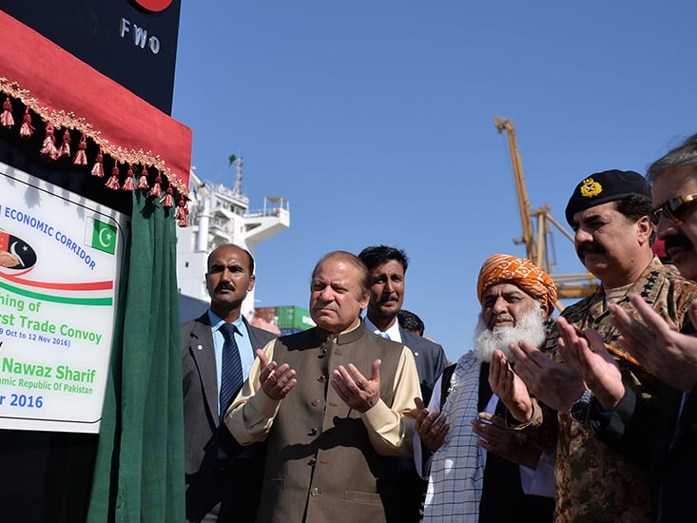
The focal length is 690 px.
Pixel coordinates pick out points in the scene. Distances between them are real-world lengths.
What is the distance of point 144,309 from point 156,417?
1.40 ft

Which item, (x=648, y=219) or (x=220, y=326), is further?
(x=220, y=326)

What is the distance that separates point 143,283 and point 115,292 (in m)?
0.12

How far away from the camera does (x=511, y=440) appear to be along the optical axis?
250 centimetres

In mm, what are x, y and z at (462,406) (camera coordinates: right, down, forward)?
(451, 581, 2851)

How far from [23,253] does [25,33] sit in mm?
717

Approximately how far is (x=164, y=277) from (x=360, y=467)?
1.12 meters

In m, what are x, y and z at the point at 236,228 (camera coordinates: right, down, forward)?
(-4.55, -1.32, 27.53)

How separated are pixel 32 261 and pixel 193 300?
1203 cm

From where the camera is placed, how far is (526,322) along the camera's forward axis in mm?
2796

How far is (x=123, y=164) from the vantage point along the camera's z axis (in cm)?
258

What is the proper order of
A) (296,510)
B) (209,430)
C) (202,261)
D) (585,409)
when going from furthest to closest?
1. (202,261)
2. (209,430)
3. (296,510)
4. (585,409)

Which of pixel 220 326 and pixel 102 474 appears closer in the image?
pixel 102 474

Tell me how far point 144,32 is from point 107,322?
4.02ft

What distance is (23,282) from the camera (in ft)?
7.16

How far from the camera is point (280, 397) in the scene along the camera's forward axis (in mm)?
2811

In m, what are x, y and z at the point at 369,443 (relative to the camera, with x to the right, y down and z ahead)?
(0.08, 0.77, 2.95)

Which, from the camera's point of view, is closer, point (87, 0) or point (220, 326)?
point (87, 0)

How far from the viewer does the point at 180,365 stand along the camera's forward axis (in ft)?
9.14

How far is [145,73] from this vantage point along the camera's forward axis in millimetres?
2794

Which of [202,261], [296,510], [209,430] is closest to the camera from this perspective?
[296,510]

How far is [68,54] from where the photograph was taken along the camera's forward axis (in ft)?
7.57

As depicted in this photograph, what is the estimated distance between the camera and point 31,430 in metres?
2.23
